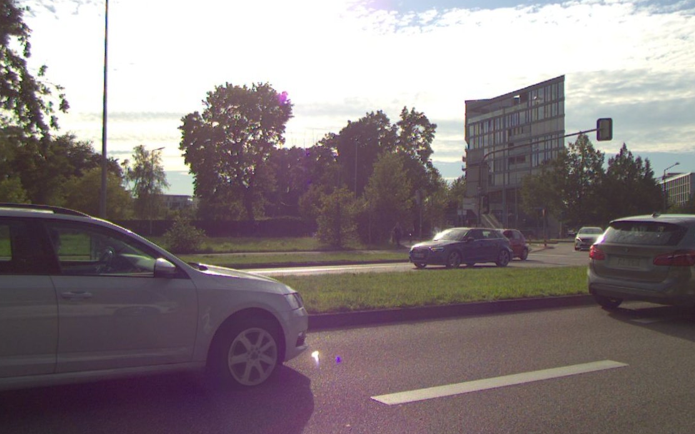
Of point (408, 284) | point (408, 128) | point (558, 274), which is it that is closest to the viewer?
point (408, 284)

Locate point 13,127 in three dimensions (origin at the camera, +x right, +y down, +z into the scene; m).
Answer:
(-12.06, -3.12, 21.53)

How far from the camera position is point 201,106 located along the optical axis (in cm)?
7836

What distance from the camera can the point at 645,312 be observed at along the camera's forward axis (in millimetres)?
9638

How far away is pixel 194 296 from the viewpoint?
192 inches

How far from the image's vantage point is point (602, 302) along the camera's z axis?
10.4 meters

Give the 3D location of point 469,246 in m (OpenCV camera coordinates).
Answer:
(4.28, 0.99, 22.03)

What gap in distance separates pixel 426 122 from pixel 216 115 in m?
26.6

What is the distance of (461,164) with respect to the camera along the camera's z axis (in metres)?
35.1

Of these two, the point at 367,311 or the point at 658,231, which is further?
the point at 658,231

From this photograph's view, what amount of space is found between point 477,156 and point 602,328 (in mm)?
26014

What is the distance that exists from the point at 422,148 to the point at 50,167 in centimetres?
4716

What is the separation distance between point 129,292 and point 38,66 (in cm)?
2063

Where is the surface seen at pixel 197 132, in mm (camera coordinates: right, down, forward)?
(-19495, -10544, 78692)

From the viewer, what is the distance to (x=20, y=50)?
720 inches

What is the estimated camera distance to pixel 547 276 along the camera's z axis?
1292 cm

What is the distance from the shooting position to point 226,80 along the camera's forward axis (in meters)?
78.5

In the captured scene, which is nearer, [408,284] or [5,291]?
[5,291]

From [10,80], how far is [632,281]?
63.4ft

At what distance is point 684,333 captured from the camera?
8169 millimetres

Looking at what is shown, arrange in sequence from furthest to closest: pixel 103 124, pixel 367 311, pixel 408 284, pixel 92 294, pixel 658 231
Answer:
pixel 103 124 > pixel 408 284 > pixel 658 231 > pixel 367 311 > pixel 92 294

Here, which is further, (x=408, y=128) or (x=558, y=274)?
(x=408, y=128)

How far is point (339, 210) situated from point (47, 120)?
60.3 feet
